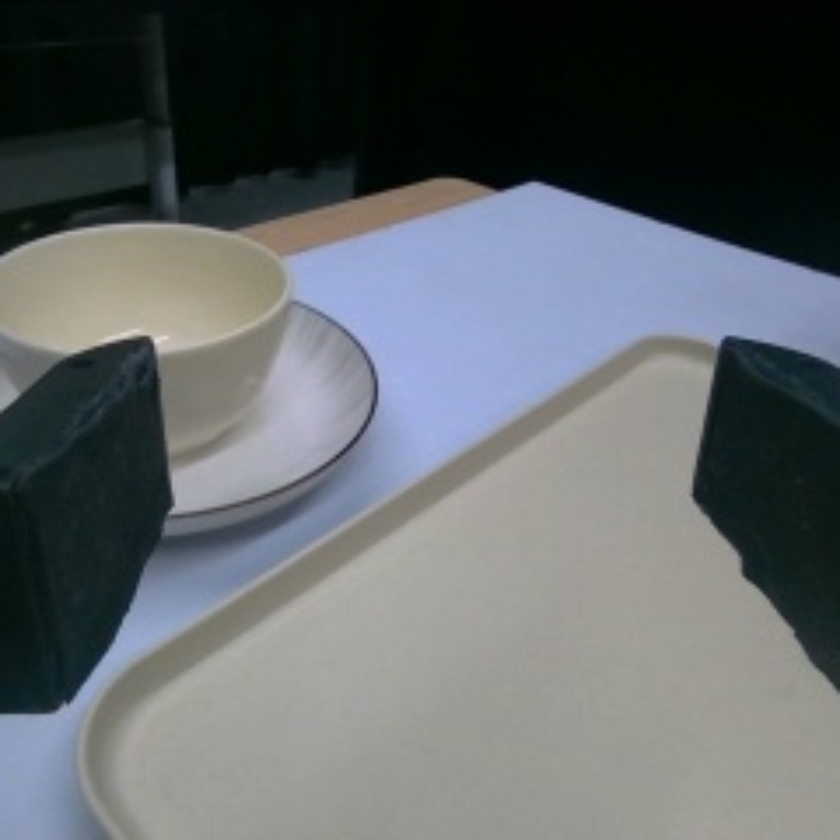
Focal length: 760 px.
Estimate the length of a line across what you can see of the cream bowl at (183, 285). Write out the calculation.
Physical size ≈ 12.0 cm
Edges: (0, 258), (268, 370)
Size in the image = √((268 - 0)² + (370 - 258)²) = 290 px
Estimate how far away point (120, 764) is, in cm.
20.6
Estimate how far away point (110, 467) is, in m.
0.087
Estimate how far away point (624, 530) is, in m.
0.305
